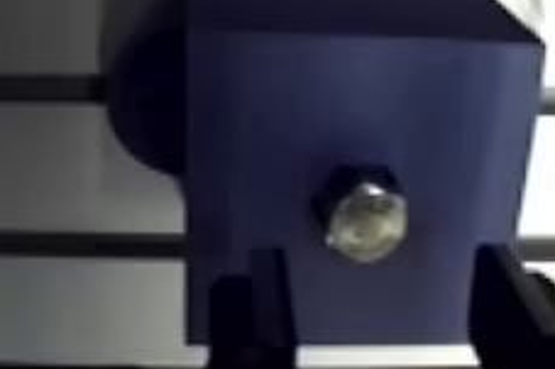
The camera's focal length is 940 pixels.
To hide the silver bolt located at (363, 218), which half of the photo should you cover, the right or left? Answer in JSON. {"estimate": "right"}
Would the silver bolt located at (363, 218) have a bigger row number than the blue block located at (358, 64) in an image array where row 0 is the top? Answer in JSON. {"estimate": "yes"}
Pushed sideways the long way to the frame's border, which border does the silver bolt located at (363, 218) hit, right or left? Answer in JSON. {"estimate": "left"}
